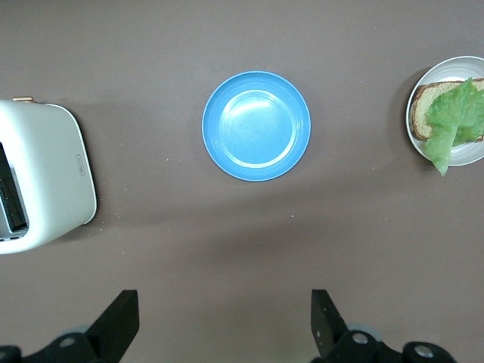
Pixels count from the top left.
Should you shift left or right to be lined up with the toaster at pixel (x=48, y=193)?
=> left
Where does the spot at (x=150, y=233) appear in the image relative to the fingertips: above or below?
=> The spot at (x=150, y=233) appears above the fingertips in the image.
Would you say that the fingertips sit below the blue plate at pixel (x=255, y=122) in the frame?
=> Yes.
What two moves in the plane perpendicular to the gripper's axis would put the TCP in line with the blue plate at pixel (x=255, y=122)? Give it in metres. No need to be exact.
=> To line the gripper up with the blue plate at pixel (x=255, y=122) in its own frame, it should move 0.03 m right and 0.14 m up.
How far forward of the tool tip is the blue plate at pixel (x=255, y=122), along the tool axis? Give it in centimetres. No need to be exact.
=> The blue plate at pixel (x=255, y=122) is 40 cm ahead.
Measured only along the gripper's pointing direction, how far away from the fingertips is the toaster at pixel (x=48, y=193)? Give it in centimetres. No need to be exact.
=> 27 cm forward.
